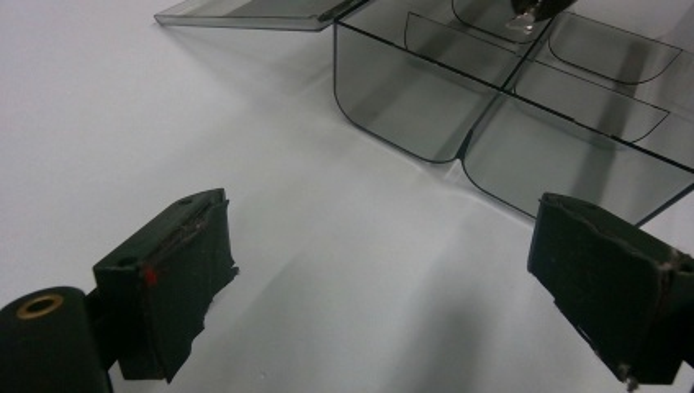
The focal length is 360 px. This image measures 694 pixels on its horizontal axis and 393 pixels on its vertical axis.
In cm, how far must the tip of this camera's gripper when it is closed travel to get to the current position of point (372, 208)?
2.2

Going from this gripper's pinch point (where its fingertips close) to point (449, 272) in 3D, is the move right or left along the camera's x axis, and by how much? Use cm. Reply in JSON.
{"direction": "right", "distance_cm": 2.5}

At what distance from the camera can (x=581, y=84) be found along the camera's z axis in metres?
0.187

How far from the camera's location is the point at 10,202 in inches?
5.06

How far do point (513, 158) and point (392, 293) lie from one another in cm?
6.2

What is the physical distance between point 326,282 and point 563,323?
77 mm

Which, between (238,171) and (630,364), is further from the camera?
(238,171)

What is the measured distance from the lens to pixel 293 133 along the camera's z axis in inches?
6.15

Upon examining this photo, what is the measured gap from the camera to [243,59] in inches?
7.36

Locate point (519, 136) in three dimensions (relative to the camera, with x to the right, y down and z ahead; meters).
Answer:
(0.055, -0.019, 0.114)

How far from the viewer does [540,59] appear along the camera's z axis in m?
0.200

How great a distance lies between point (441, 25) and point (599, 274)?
191 millimetres

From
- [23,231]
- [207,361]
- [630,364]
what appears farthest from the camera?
[23,231]

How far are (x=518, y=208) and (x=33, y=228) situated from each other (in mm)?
176

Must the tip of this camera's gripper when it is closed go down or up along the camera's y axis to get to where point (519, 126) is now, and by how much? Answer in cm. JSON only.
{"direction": "up", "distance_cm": 2.9}

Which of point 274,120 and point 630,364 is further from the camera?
point 274,120

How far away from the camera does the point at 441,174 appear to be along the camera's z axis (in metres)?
0.147

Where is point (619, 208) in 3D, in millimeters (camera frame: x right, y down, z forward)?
(85, 4, 110)

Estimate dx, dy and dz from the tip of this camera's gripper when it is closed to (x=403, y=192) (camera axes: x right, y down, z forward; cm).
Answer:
(1.3, -0.9, 2.7)

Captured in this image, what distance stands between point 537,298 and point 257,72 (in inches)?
6.26

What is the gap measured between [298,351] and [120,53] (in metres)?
0.180

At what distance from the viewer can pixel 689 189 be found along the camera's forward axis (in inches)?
3.72

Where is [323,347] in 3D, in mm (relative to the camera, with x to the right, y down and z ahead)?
(-7, 45, 105)

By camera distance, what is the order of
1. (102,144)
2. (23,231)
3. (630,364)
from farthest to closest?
(102,144)
(23,231)
(630,364)

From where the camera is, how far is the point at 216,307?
0.362 feet

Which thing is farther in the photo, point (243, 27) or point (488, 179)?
point (243, 27)

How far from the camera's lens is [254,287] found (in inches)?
4.51
